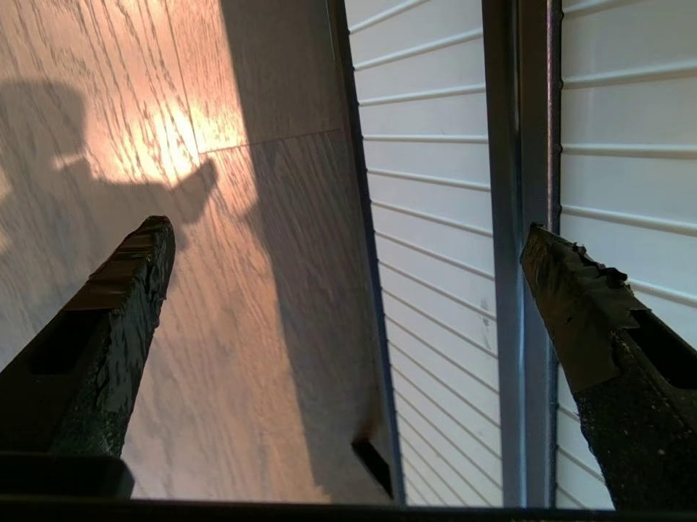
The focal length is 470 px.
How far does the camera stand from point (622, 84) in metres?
0.141

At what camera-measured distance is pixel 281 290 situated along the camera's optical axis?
1.371ft

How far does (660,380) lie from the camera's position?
0.080 m

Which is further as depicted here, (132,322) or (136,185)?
(136,185)

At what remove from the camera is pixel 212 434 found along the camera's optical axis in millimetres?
426

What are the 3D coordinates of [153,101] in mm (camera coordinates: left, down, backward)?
(145, -119, -336)

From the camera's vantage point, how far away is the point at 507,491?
0.225 meters

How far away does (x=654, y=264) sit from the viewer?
5.77 inches

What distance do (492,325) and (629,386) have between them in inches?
5.56

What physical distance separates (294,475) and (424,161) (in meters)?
0.374

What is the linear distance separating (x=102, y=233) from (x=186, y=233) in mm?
64

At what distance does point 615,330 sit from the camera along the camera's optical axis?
0.299 ft

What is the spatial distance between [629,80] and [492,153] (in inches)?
1.94

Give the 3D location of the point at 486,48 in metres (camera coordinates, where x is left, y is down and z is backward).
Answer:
(-0.048, -0.075, -0.168)

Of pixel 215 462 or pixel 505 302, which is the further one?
pixel 215 462

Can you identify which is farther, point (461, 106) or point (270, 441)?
point (270, 441)

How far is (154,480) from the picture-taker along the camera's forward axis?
16.24 inches

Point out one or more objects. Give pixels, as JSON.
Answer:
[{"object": "bar handle", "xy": [520, 291]}]
